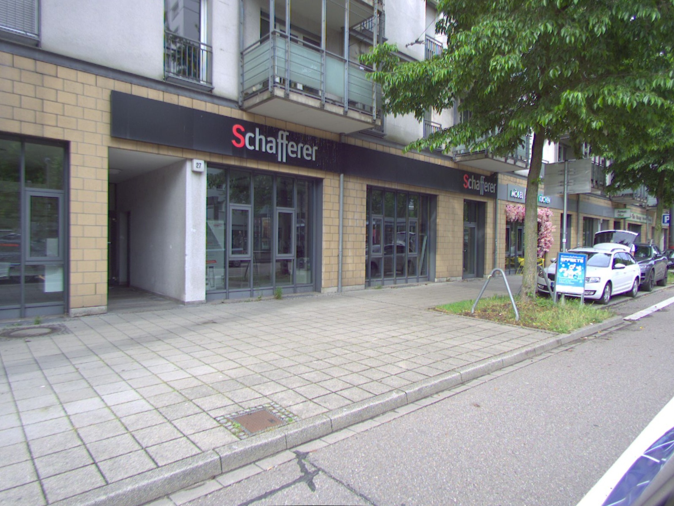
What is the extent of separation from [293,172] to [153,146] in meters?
3.42

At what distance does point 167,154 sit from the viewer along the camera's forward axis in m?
8.22

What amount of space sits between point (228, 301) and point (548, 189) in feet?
26.2

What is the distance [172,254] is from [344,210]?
470 centimetres

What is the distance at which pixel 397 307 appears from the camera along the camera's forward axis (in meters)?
9.10

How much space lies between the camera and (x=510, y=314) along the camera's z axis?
27.7ft

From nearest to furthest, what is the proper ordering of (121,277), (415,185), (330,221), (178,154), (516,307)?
(178,154) → (516,307) → (330,221) → (121,277) → (415,185)

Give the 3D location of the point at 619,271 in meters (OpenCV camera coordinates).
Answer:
(7.98, 0.50, 12.21)

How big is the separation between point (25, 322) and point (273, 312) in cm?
413

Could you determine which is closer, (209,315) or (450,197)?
(209,315)

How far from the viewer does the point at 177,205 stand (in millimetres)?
8893

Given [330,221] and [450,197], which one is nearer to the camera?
[330,221]

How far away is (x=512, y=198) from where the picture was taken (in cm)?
1826

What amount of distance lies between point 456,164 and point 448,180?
93 centimetres

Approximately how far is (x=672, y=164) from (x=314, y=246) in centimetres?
1617

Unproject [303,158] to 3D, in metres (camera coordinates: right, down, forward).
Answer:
(-0.83, -2.25, 10.27)

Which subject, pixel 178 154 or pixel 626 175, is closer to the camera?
pixel 178 154

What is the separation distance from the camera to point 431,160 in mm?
14260

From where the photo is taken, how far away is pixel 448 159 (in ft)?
49.2

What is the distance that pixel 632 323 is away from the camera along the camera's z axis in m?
8.86

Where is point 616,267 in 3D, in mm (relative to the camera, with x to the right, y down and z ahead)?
(7906, 378, 12247)

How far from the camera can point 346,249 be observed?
459 inches

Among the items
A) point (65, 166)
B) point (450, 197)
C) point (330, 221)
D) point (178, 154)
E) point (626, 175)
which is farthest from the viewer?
point (626, 175)
